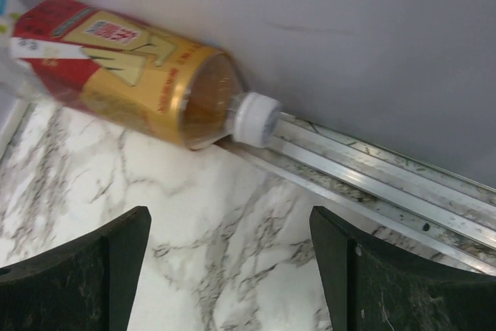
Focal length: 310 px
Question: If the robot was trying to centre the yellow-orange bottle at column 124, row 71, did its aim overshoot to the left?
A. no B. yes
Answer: A. no

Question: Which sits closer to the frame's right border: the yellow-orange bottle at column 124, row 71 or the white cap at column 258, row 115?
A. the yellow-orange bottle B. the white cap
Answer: B. the white cap

